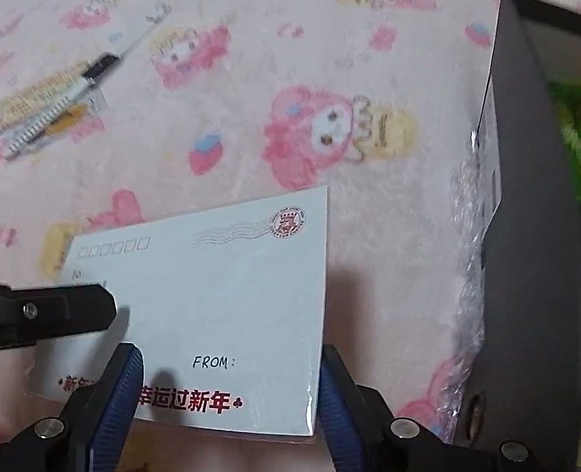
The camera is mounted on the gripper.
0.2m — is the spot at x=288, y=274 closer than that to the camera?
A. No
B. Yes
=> B
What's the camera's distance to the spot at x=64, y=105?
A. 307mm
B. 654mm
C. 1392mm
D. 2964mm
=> A
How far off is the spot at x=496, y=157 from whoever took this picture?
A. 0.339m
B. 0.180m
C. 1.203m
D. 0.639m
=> B
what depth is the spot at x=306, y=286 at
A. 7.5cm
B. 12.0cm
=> B
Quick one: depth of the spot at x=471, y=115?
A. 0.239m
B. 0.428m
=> A
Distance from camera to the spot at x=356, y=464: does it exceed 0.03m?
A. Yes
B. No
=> A
